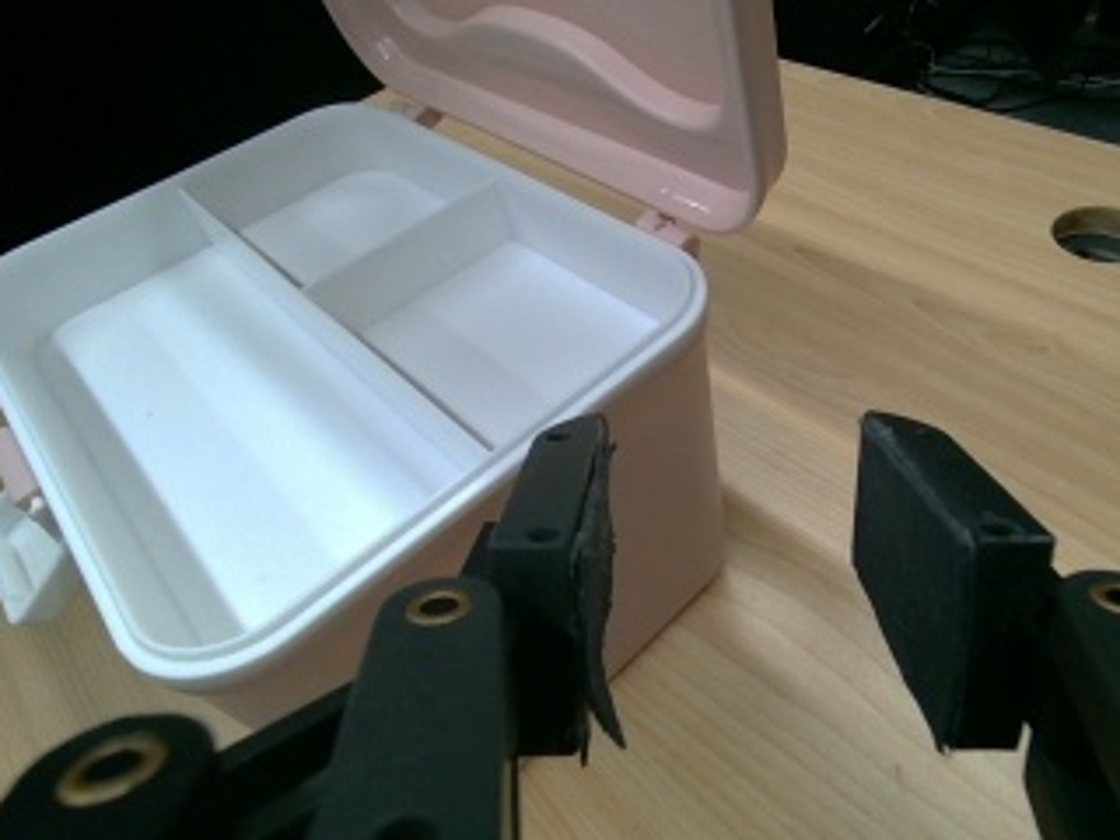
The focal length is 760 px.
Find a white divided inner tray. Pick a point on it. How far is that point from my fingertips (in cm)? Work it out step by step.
Where the fingertips would meet: at (730, 463), depth ≈ 11.2 cm
White divided inner tray: at (281, 351), depth ≈ 24.6 cm
Forward = object depth − fingertip depth = 24.6 − 11.2 = 13.4 cm
Right of the fingertips ≈ -13.5 cm
Down from the fingertips ≈ -2.8 cm
Straight-line distance = √(forward² + right² + down²) = √(13.4² + (-13.5)² + (-2.8)²) = 19.2 cm
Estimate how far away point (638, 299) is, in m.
0.229
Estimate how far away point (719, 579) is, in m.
0.287
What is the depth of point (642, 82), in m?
0.221
